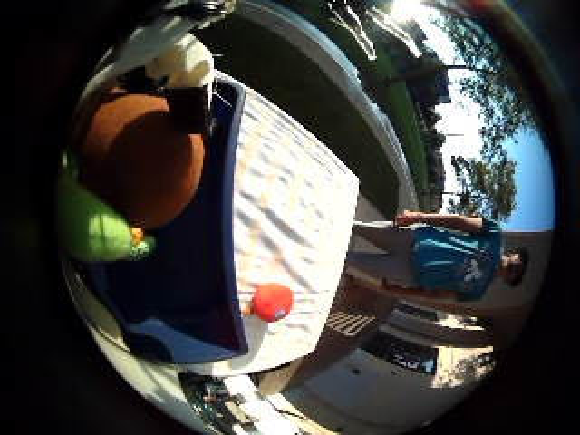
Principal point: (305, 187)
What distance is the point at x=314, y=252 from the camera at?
It's about 0.351 m away.
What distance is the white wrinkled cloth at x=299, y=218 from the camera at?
It's about 0.319 m away.
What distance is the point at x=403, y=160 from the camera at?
It's about 3.934 m away.
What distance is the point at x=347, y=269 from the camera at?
It's about 1.776 m away.
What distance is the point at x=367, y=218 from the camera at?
It's about 2.113 m away.
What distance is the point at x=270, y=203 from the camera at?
It's about 0.271 m away.
